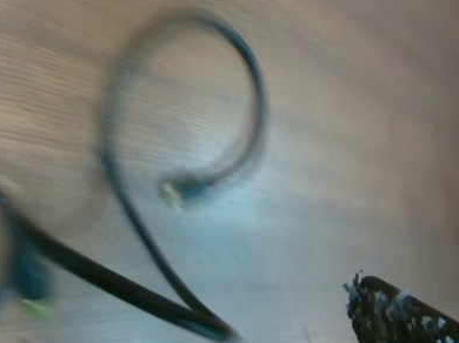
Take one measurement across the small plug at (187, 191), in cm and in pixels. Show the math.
True size ≈ 2.1 cm
Opposite edges: (178, 174), (193, 201)
Size in the image = √((193 − 178)² + (201 − 174)²) = 31 px
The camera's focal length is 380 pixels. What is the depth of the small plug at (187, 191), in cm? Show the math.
Depth = focal length × true size / size in the image = 380 × 2.1 / 31 = 25.7 cm
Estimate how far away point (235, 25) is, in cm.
24.8
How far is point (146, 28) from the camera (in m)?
0.216
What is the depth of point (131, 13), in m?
0.209
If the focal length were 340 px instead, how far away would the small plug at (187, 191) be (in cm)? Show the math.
Depth = focal length × true size / size in the image = 340 × 2.1 / 31 = 23.0 cm
